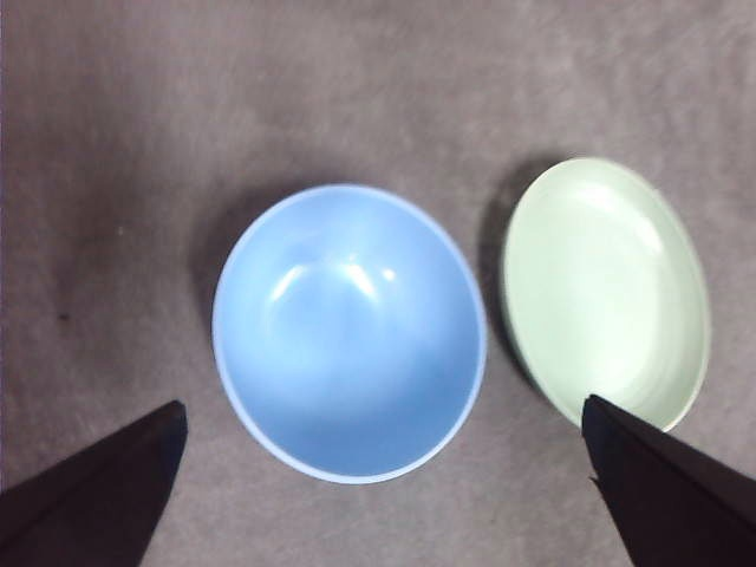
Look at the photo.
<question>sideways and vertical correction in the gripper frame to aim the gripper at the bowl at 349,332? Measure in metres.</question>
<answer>0.022 metres to the left, then 0.058 metres down</answer>
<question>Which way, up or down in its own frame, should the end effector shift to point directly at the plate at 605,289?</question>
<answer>down</answer>
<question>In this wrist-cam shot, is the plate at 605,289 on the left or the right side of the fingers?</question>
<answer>right</answer>
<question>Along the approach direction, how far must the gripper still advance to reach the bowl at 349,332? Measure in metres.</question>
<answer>0.164 metres</answer>
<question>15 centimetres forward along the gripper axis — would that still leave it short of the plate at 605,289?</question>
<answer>yep</answer>
